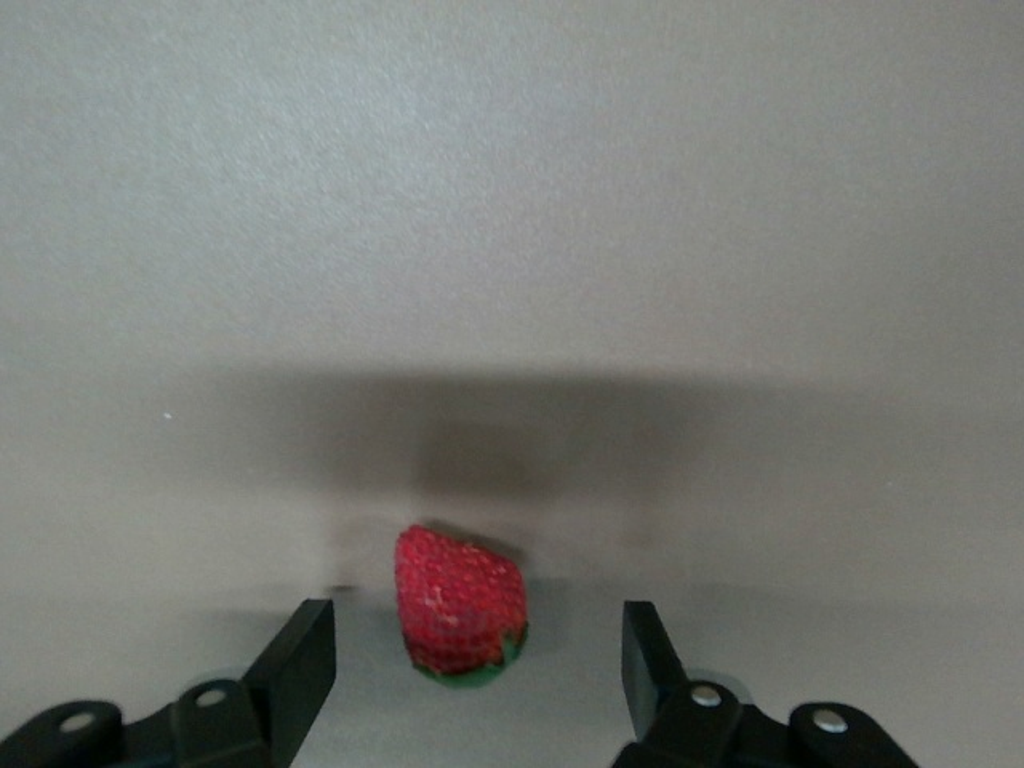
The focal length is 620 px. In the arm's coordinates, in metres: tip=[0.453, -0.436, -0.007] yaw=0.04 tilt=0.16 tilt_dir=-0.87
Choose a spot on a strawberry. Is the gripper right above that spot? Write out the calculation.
Strawberry: pixel (461, 600)
Spot straight below the gripper: (478, 625)
Error right in the picture ≈ -0.004 m
Error up in the picture ≈ 0.022 m
Picture right, in the arm's axes = (cos(yaw), sin(yaw)) = (cos(0.04), sin(0.04)) = (0.999, 0.040)
Picture up, in the arm's axes = (-sin(yaw), cos(yaw)) = (-0.040, 0.999)
Move = error right × picture right + error up × picture up = -0.004 × (0.999, 0.040) + 0.022 × (-0.040, 0.999) = (-0.005, 0.022) m
New position = tip + move = (0.453, -0.436) + (-0.005, 0.022) = (0.448, -0.414) m
Distance to move = √((-0.005)² + 0.022²) = 0.023 m
Lined up (within 0.02 m)? 0.023 ≥ 0.02, so no
